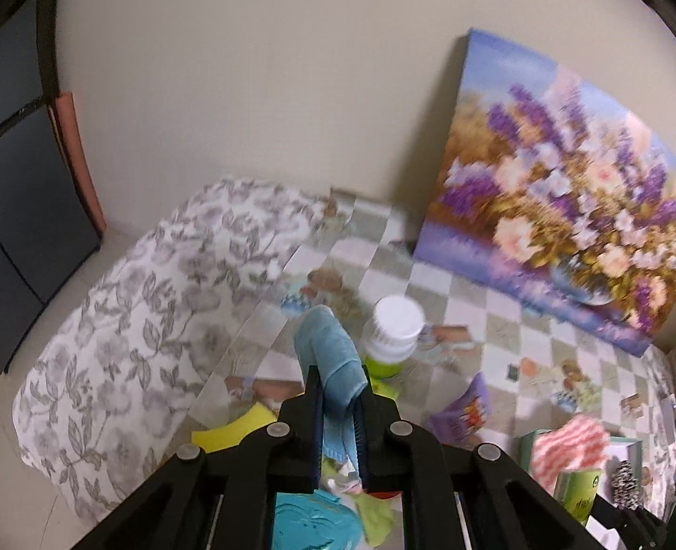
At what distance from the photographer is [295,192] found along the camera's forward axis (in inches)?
23.03

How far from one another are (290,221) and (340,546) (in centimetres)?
48.6

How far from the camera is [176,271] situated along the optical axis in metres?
0.418

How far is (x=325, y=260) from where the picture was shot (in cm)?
45.2

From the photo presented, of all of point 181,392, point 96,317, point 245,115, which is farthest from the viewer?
point 245,115

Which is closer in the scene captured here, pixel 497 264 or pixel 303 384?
pixel 303 384

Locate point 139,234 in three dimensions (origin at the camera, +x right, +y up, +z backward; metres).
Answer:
(-0.858, 0.195, -1.028)

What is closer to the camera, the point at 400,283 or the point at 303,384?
the point at 303,384

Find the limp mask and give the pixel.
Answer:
(331, 363)

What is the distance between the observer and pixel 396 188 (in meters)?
0.526

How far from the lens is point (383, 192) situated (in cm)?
54.1

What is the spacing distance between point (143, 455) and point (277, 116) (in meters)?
0.603

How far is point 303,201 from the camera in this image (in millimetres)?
561

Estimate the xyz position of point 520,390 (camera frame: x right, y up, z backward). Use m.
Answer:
(0.252, -0.152, -0.313)

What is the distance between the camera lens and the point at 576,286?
36.8 cm

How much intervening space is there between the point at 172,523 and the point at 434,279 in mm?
449

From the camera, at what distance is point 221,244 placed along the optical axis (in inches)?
18.29

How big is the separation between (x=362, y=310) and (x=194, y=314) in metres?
0.236
